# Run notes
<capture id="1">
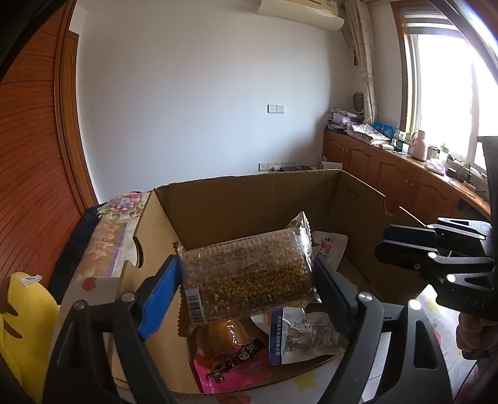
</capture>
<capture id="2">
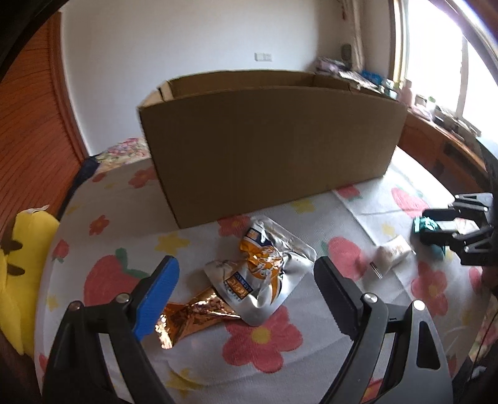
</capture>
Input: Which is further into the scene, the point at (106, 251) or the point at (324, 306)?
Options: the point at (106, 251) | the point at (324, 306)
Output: the point at (106, 251)
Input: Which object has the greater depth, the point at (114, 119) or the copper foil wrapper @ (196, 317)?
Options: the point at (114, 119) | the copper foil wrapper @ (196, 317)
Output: the point at (114, 119)
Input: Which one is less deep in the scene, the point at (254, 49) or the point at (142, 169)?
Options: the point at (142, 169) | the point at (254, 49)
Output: the point at (142, 169)
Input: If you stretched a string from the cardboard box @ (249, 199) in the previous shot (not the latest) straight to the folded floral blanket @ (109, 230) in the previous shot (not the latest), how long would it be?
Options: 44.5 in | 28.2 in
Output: 28.2 in
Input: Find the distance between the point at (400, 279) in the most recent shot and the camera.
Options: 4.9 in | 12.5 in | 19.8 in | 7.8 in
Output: 4.9 in
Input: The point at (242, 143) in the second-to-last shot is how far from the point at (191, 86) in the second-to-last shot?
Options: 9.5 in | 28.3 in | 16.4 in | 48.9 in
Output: 28.3 in
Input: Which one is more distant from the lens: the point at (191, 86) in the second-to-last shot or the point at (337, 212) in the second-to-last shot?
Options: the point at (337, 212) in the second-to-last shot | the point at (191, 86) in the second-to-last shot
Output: the point at (191, 86) in the second-to-last shot
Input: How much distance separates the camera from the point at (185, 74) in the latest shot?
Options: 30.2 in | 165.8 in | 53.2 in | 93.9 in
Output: 53.2 in
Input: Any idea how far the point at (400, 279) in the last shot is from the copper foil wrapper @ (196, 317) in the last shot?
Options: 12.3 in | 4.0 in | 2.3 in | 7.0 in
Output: 7.0 in
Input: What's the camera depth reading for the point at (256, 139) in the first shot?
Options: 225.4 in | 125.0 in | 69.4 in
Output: 69.4 in
